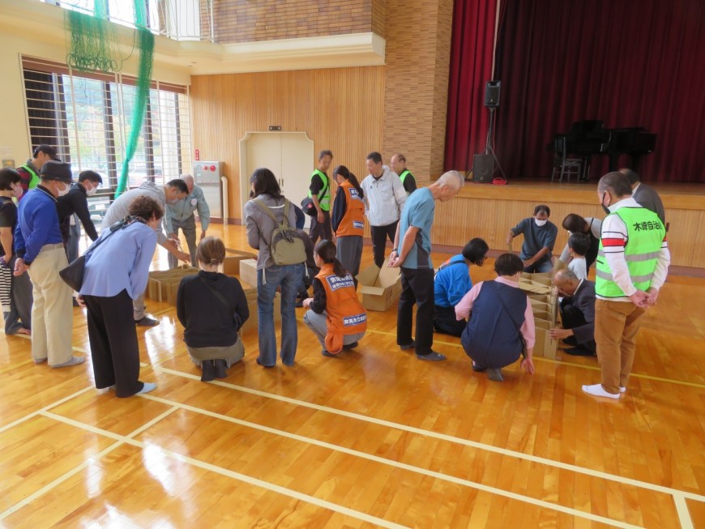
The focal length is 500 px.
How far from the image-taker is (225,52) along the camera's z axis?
9.59 m

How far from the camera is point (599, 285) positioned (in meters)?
3.42

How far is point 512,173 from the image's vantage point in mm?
10977

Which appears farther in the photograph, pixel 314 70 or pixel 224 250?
pixel 314 70

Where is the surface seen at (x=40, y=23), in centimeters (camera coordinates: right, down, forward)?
(-441, -339, 711)

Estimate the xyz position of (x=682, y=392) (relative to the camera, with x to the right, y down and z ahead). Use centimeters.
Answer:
(248, 96, 379)

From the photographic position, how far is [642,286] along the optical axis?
3314 millimetres

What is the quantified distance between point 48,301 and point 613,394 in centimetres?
421

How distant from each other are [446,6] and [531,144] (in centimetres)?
371

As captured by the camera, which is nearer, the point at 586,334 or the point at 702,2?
the point at 586,334

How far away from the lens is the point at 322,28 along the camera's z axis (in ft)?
28.7

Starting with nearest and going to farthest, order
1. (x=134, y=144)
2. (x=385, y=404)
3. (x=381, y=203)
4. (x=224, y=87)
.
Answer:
1. (x=385, y=404)
2. (x=381, y=203)
3. (x=134, y=144)
4. (x=224, y=87)

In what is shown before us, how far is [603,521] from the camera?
2.42 metres

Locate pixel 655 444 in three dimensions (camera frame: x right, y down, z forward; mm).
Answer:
(1851, 1100, 3084)

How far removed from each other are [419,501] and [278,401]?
4.34 ft

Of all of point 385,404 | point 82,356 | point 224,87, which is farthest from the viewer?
point 224,87

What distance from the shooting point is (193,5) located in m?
9.77

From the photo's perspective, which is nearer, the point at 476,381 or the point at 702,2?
the point at 476,381

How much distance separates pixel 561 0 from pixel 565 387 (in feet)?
31.8

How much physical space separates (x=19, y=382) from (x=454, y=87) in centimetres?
826

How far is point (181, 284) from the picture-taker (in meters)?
3.55

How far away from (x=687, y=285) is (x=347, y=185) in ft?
16.7

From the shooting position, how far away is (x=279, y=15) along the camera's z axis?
905cm
